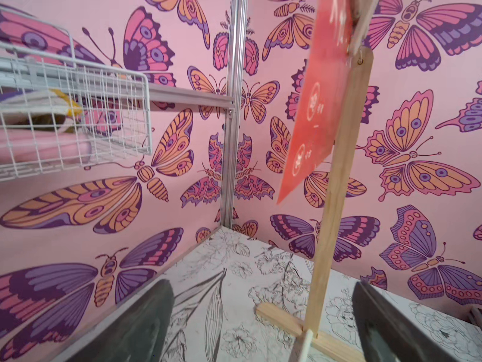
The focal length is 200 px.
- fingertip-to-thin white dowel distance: 0.367m
